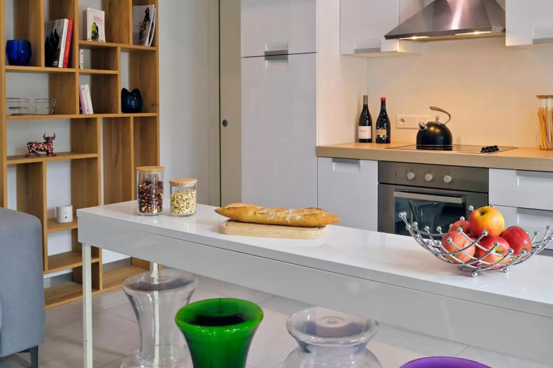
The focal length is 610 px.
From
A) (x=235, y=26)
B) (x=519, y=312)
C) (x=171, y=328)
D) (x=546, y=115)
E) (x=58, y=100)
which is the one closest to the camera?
(x=519, y=312)

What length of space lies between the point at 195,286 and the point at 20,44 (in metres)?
1.90

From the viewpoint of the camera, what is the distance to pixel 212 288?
3976 millimetres

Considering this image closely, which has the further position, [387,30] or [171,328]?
[387,30]

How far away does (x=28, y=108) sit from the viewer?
361 cm

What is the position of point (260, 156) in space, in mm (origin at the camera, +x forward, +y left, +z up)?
(3955, 104, 179)

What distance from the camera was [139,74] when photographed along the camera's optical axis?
4341mm

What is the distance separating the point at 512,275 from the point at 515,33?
2039 mm

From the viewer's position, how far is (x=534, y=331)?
1299 mm

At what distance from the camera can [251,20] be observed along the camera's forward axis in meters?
3.94

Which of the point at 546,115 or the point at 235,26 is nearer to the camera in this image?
the point at 546,115

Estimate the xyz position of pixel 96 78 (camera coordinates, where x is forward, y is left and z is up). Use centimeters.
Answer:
(412, 123, 71)

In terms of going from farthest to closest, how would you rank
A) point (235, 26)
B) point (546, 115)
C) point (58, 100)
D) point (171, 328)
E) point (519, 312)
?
point (235, 26) → point (58, 100) → point (546, 115) → point (171, 328) → point (519, 312)

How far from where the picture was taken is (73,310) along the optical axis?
11.7 feet

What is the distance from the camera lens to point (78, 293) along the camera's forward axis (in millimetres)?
3806

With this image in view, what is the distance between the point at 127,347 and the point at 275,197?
1330 mm

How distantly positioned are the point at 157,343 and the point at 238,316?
61 centimetres

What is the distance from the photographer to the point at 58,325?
334 cm

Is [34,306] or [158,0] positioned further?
[158,0]

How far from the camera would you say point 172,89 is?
182 inches

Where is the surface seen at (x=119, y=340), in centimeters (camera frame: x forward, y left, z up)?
(313, 79, -79)

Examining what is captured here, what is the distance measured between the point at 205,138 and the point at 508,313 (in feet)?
12.7

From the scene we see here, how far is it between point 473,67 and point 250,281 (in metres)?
2.36
